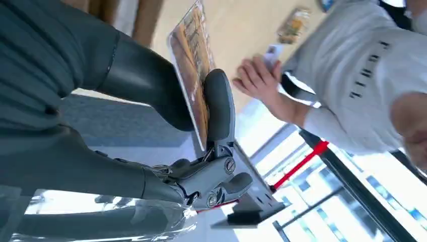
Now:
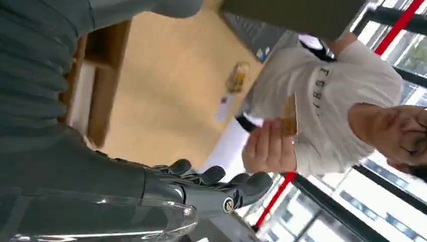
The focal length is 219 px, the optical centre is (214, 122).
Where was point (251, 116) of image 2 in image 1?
[294, 76]
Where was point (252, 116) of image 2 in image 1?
[294, 76]
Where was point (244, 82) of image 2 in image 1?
[299, 32]
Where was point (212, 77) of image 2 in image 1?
[265, 19]
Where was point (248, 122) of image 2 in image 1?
[289, 81]
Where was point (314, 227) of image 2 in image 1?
[329, 202]
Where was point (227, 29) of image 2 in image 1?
out of view
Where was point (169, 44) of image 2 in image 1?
out of view
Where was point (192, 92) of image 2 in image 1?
[240, 33]
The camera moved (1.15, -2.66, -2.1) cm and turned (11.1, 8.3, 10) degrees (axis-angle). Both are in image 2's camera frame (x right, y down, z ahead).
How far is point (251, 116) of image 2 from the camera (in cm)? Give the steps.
Same point in image 1: (294, 76)
Lens distortion: small
Corrected for the turn = (294, 76) rotated by (-11.1, -8.3, -10) degrees = (253, 110)
Disparity in y = 110 - 116 = -6 px, too small to triangulate
Depth ≈ 104.8 cm
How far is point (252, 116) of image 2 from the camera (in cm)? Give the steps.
Same point in image 1: (294, 76)
Lens distortion: small
Corrected for the turn = (294, 76) rotated by (-11.1, -8.3, -10) degrees = (253, 110)
Disparity in y = 110 - 116 = -6 px, too small to triangulate
Depth ≈ 104.1 cm
